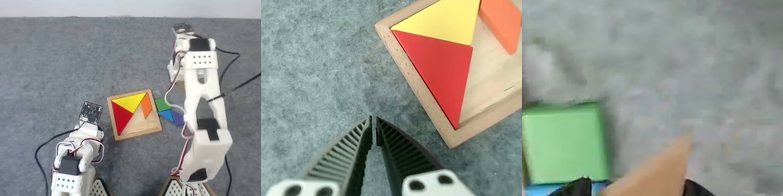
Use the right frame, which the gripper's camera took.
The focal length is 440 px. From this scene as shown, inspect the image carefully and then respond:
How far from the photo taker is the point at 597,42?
19.8cm

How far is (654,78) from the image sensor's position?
203 millimetres

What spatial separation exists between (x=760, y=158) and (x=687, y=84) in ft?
0.168

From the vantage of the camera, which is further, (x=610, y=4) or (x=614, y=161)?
(x=614, y=161)

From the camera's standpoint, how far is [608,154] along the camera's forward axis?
209 millimetres

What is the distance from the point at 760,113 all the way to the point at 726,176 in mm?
35

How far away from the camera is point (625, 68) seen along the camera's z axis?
0.662ft

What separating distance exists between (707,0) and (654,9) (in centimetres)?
2.3

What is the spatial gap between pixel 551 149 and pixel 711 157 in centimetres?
7.6

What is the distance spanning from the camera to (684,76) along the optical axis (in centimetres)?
20.3

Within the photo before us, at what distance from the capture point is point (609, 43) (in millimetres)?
198

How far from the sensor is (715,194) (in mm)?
220

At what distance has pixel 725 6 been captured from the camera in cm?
19.5

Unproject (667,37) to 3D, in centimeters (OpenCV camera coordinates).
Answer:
(0.7, -2.7, 19.8)

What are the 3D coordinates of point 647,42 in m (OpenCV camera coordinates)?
(-0.002, -0.025, 0.199)

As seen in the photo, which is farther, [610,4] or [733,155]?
[733,155]

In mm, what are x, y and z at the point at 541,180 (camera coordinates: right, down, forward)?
(-52, 39, 206)

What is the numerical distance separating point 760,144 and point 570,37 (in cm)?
10.2

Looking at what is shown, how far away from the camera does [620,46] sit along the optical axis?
199 millimetres
